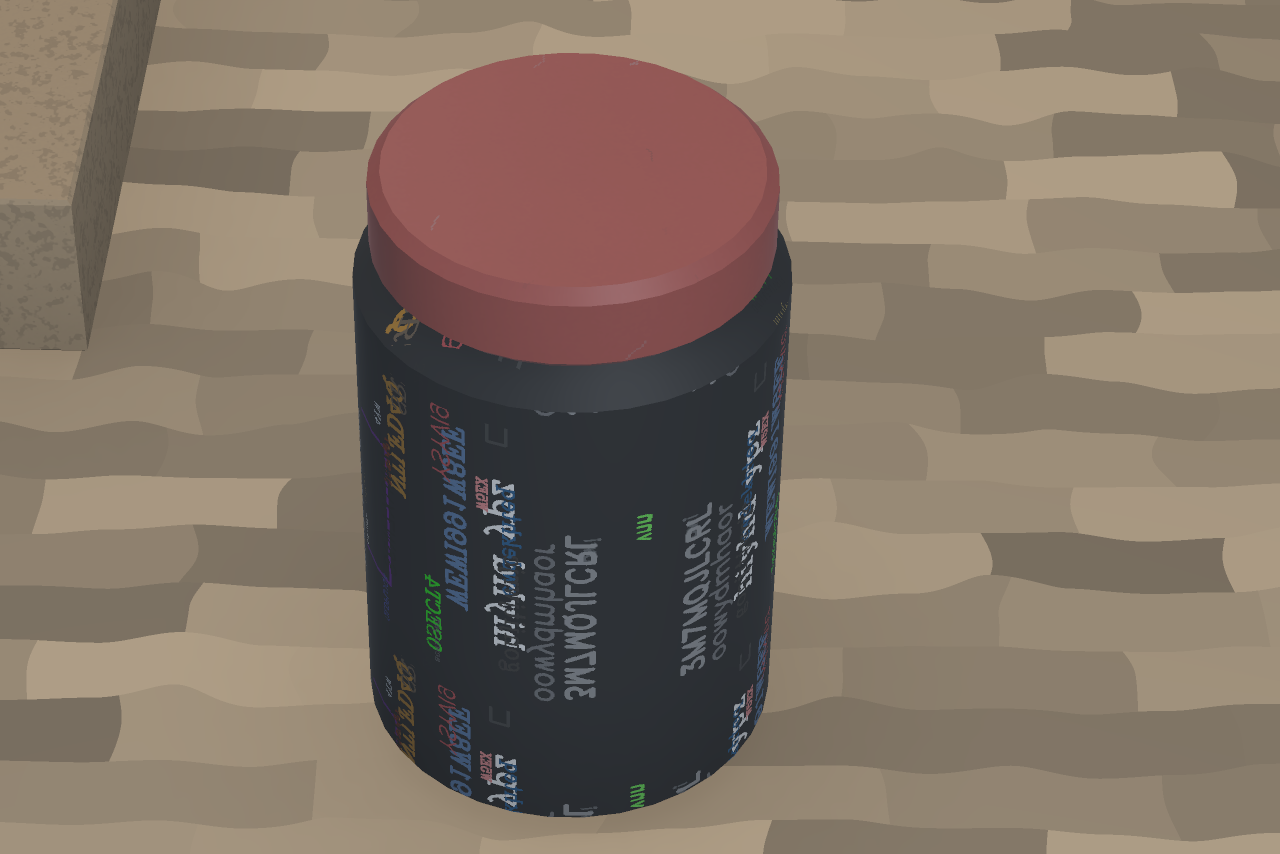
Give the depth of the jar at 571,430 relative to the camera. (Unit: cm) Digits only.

51.8

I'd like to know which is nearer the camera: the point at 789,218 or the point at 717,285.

point at 717,285

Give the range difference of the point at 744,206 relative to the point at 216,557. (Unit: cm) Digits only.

-10.6

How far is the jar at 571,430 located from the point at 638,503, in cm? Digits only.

1.9

